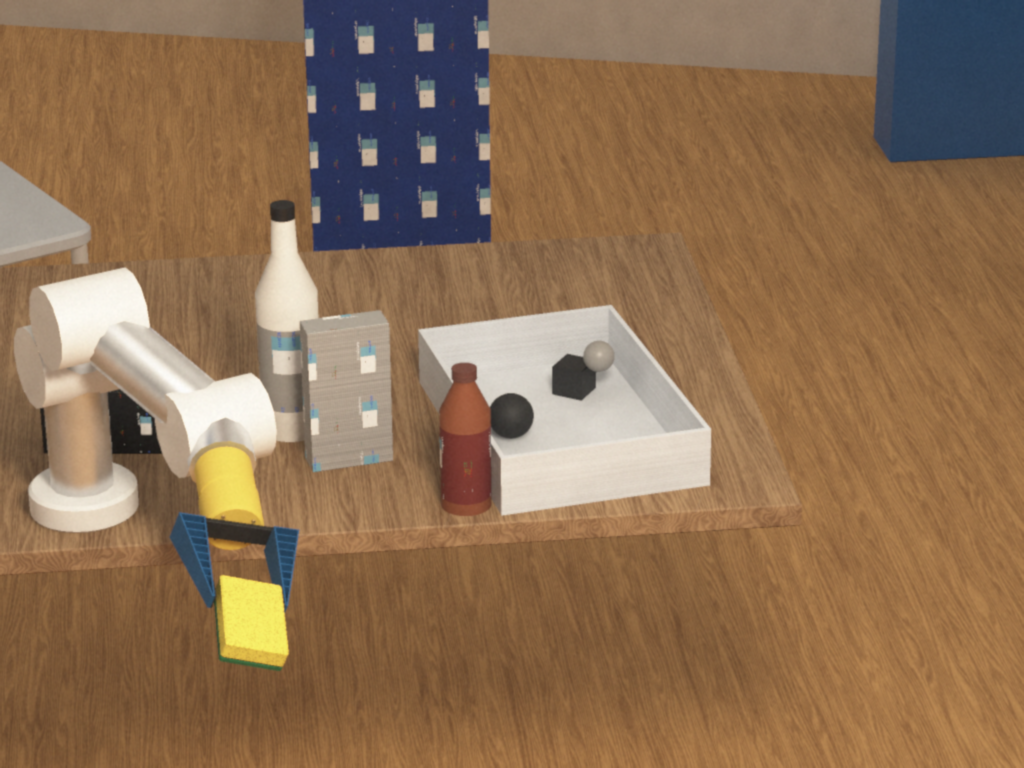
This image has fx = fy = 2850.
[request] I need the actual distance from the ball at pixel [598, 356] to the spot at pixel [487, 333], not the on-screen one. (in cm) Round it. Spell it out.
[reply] seventeen centimetres
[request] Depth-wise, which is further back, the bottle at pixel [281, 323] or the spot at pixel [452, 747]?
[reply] the spot at pixel [452, 747]
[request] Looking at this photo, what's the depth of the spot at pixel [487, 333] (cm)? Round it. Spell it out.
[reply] three hundred sixty-eight centimetres
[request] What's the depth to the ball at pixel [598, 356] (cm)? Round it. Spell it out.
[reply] three hundred fifty-nine centimetres
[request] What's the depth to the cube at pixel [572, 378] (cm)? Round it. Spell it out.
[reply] three hundred sixty-two centimetres
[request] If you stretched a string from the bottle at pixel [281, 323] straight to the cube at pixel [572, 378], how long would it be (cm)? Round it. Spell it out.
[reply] thirty-nine centimetres
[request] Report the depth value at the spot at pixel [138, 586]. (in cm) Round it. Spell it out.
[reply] four hundred sixty centimetres
